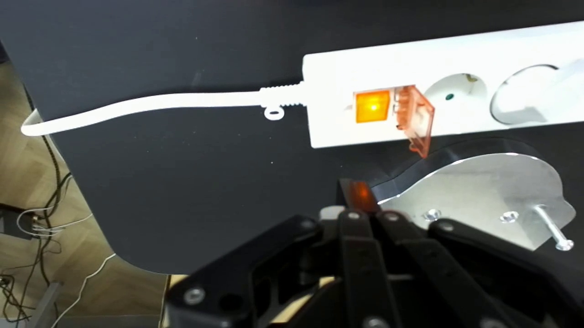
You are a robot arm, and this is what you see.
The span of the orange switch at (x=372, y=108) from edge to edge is 2.0 cm.
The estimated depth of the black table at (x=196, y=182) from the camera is 29.2 cm.
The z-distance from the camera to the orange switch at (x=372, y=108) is 20.2 cm.
